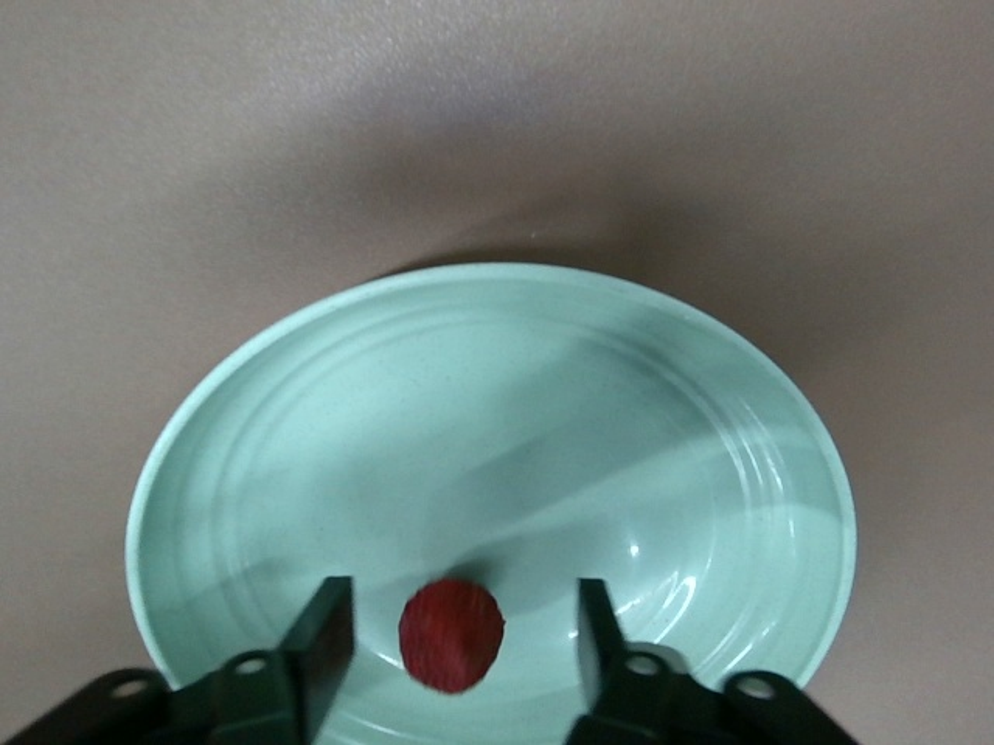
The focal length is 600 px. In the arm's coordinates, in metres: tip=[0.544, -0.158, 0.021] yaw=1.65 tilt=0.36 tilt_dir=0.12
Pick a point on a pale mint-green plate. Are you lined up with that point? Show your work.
Pale mint-green plate: at (530, 427)
Where the gripper would land: (466, 549)
Error right in the image: about 0.019 m
Error up in the image: about 0.042 m
Image right, in the arm's axes = (cos(yaw), sin(yaw)) = (cos(1.65), sin(1.65)) = (-0.079, 0.997)
Image up, in the arm's axes = (-sin(yaw), cos(yaw)) = (-0.997, -0.079)
Move = error right * image right + error up * image up = 0.019 * (-0.079, 0.997) + 0.042 * (-0.997, -0.079) = (-0.043, 0.016) m
Target = tip + move = (0.544, -0.158) + (-0.043, 0.016) = (0.501, -0.142) m
Distance to move = sqrt((-0.043)^2 + 0.016^2) = 0.046 m
Lined up (within 0.02 m)? 0.046 >= 0.02, so no
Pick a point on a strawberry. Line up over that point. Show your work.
Strawberry: at (451, 627)
Where the gripper would land: (466, 549)
Error right in the image: about -0.004 m
Error up in the image: about -0.009 m
Image right, in the arm's axes = (cos(yaw), sin(yaw)) = (cos(1.65), sin(1.65)) = (-0.079, 0.997)
Image up, in the arm's axes = (-sin(yaw), cos(yaw)) = (-0.997, -0.079)
Move = error right * image right + error up * image up = -0.004 * (-0.079, 0.997) + (-0.009) * (-0.997, -0.079) = (0.009, -0.003) m
Target = tip + move = (0.544, -0.158) + (0.009, -0.003) = (0.553, -0.161) m
Distance to move = sqrt(0.009^2 + (-0.003)^2) = 0.009 m
Lined up already (within 0.02 m)? 0.009 < 0.02, so yes
